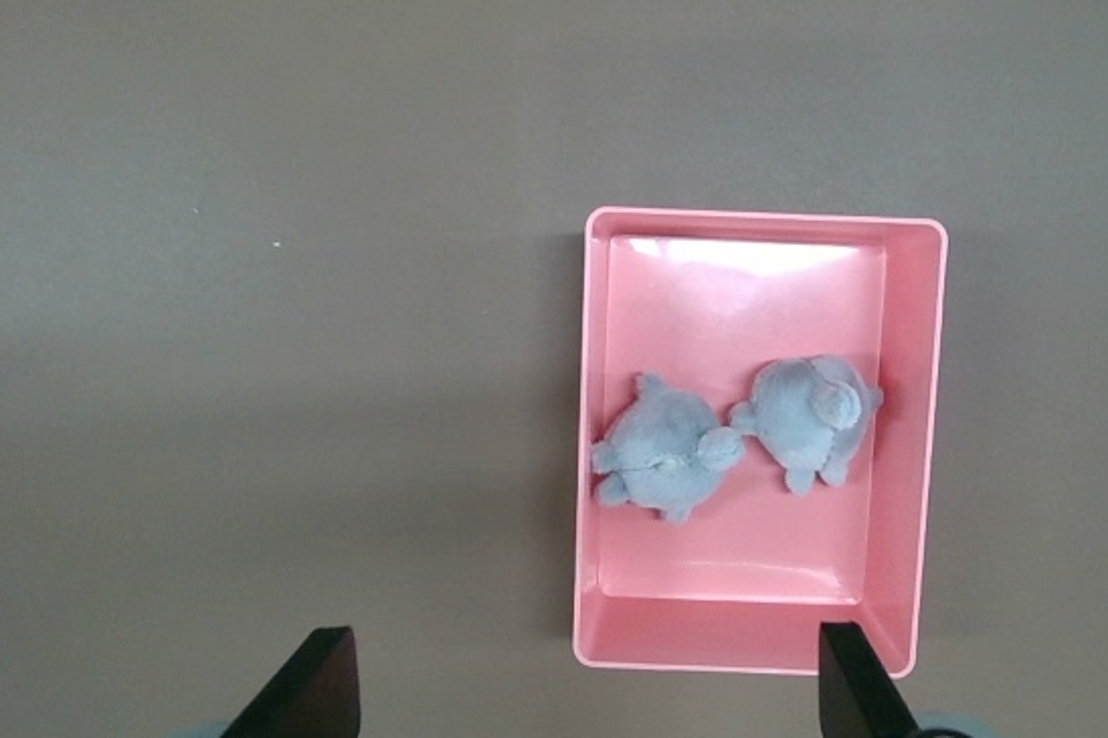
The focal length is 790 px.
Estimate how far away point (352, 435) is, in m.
0.638
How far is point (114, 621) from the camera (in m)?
0.660
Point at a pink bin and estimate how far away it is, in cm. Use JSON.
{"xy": [700, 298], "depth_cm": 62.3}
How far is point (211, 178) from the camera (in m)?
0.618
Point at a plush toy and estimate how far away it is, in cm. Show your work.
Location: (668, 451)
Endpoints: (612, 425), (715, 491)
Span in the image = sqrt((715 - 612)**2 + (491 - 425)**2) = 122 px
Real span ~ 8.9 cm
Distance from the camera = focal length * real span / span in the image = 790 * 8.9 / 122 = 57.6 cm
